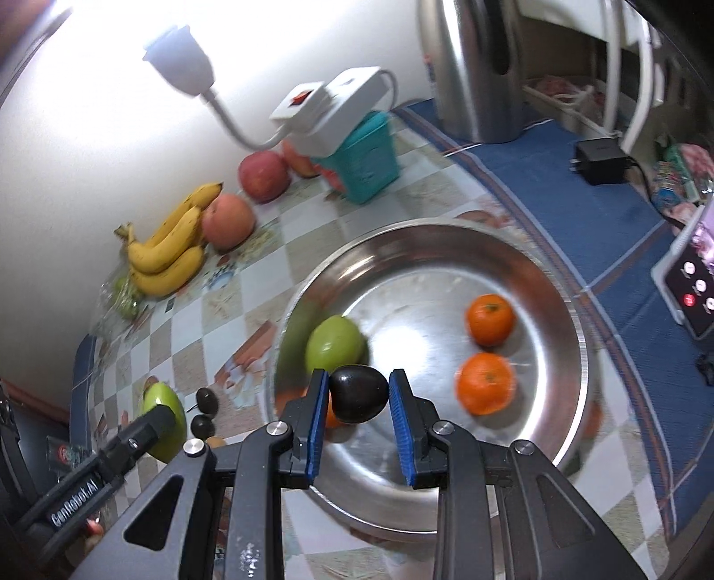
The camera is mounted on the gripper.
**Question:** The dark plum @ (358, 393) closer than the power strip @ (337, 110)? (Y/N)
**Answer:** Y

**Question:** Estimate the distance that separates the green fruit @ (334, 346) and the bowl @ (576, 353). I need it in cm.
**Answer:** ~17 cm

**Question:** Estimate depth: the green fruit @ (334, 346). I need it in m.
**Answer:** ~0.19 m

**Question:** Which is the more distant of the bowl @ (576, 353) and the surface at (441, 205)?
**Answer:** the surface at (441, 205)

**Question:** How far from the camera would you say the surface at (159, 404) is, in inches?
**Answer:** ~5 in

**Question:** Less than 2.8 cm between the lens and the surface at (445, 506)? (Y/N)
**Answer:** N

